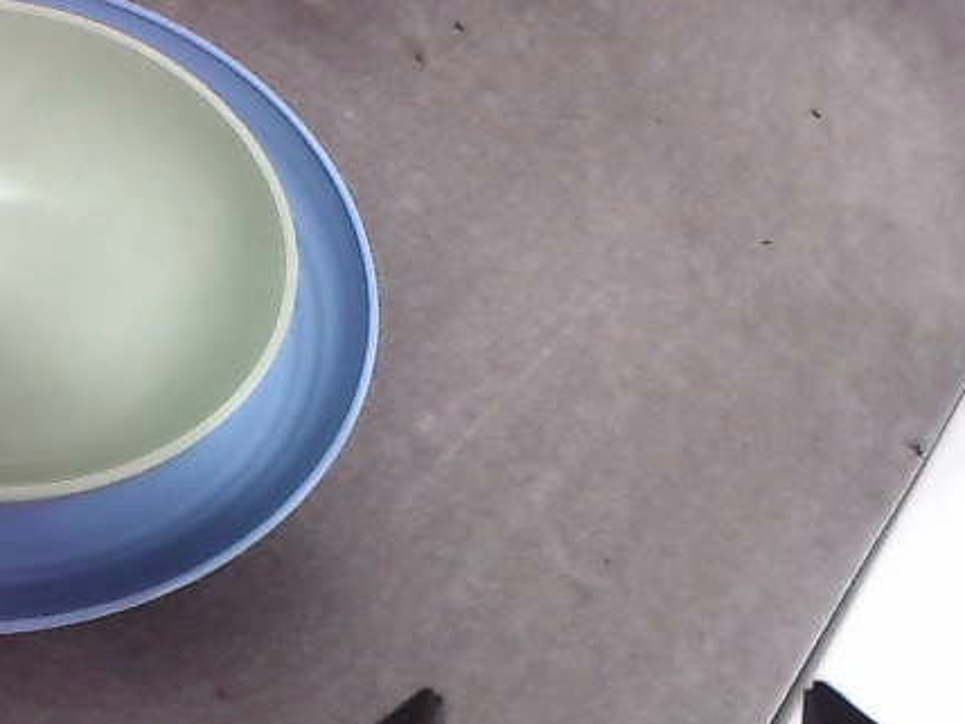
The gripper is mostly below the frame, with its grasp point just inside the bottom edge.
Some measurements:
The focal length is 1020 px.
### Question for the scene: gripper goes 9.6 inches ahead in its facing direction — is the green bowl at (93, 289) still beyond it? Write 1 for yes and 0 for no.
0

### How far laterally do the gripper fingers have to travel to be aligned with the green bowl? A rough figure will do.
left: 6 inches

